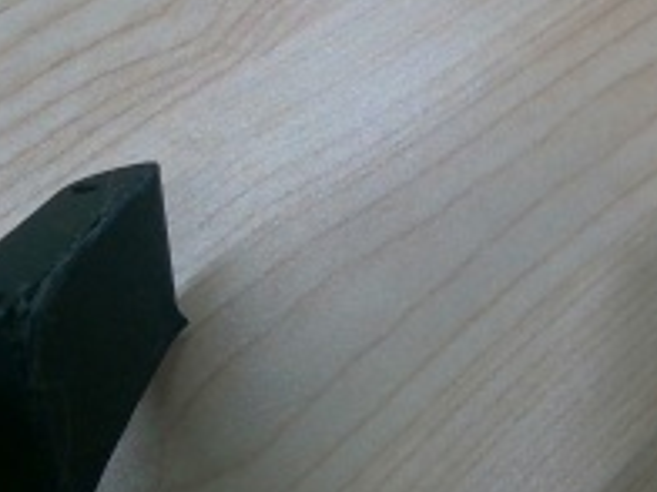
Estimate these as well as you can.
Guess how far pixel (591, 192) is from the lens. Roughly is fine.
Around 0.11 m.

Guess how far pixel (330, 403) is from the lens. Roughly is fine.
Around 0.10 m.

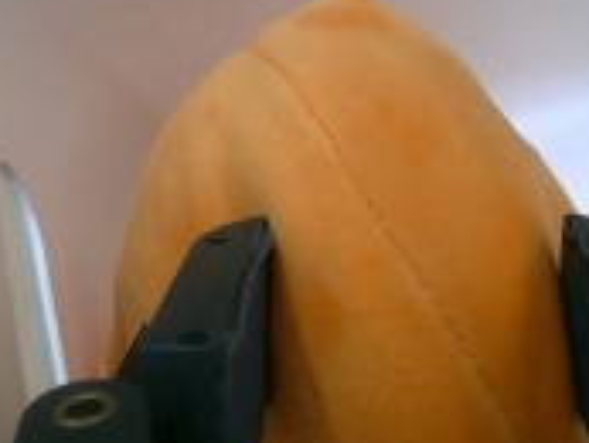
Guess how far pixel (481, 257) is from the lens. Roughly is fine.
Around 0.09 m.

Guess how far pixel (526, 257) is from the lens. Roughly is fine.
Around 0.09 m.

